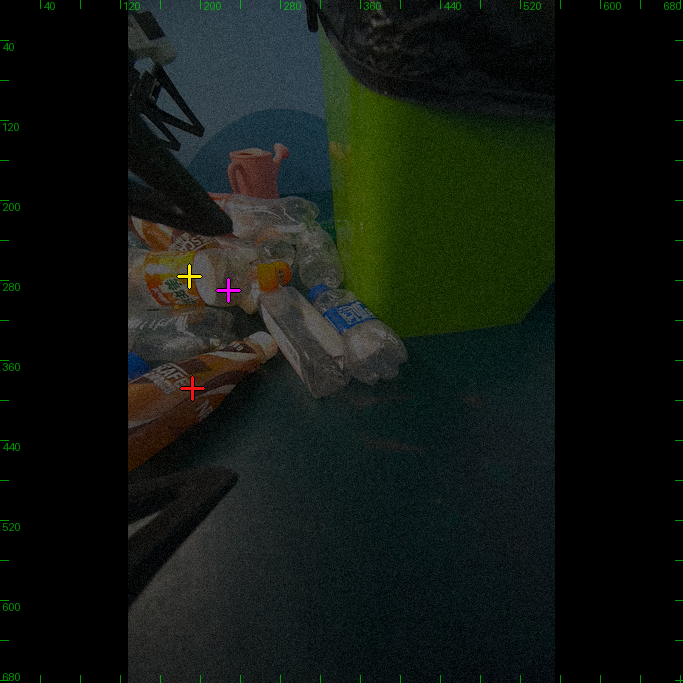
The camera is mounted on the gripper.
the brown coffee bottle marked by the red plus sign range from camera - 19.4 cm.
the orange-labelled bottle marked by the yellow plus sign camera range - 23.9 cm.
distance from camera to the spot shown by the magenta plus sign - 25.7 cm.
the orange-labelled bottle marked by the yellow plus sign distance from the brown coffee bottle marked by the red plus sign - 11.7 cm.
